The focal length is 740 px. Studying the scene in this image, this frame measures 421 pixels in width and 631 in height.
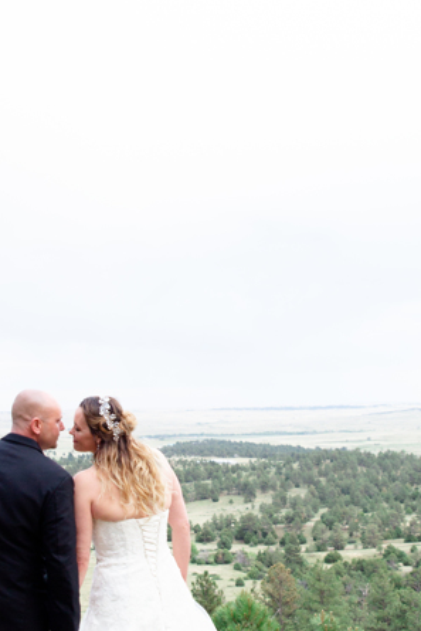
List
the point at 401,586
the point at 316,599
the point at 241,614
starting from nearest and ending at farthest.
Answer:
the point at 241,614 < the point at 316,599 < the point at 401,586

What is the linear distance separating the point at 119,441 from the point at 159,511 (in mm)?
543

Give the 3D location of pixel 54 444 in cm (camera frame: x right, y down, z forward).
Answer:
(-107, 92, 498)

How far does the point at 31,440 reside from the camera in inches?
188

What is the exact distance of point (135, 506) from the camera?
478 centimetres

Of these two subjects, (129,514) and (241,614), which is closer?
(129,514)

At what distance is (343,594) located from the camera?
177 ft

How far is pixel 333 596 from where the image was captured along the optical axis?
49.0m

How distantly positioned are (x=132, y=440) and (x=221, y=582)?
232 feet

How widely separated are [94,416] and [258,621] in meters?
22.4

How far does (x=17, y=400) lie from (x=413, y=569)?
74826 millimetres

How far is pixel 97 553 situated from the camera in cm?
494

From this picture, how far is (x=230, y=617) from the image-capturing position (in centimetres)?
2468

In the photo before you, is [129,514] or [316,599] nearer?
[129,514]

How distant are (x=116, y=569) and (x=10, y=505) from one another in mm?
869

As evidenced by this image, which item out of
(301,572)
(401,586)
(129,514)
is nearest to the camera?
(129,514)

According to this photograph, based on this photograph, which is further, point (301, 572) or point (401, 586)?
point (301, 572)

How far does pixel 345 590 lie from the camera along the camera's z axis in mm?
58700

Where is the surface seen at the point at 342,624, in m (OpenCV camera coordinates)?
(7.56, 18.03, 41.30)

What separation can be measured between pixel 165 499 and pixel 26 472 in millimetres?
947

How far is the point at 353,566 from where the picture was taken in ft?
229

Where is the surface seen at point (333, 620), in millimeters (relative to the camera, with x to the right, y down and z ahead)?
(5755, 14462, 33601)

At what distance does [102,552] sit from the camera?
16.0 feet
